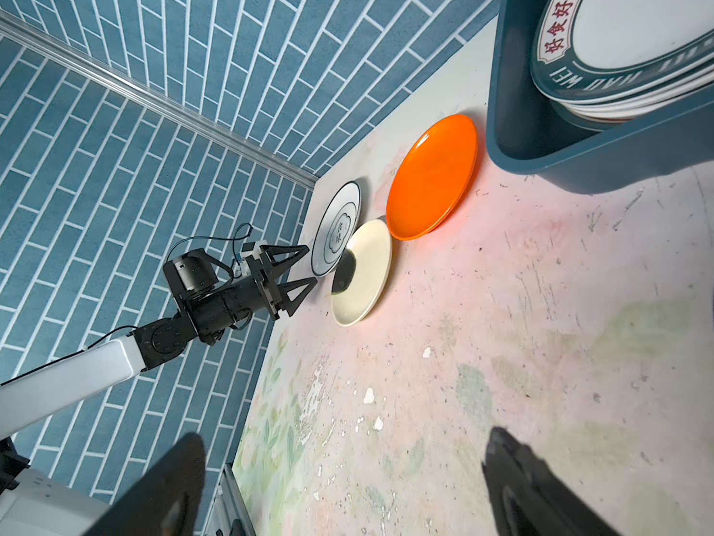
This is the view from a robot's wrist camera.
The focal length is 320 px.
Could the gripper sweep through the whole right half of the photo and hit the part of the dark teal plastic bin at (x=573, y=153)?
yes
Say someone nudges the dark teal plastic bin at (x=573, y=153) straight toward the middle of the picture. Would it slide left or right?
left
